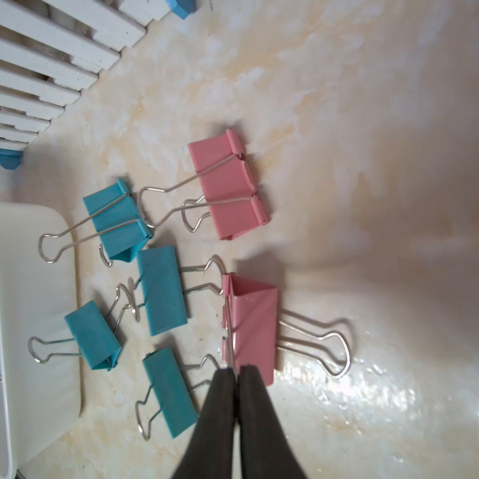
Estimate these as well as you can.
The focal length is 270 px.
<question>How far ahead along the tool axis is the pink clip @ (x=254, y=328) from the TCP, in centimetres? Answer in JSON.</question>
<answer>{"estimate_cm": 3.8}</answer>
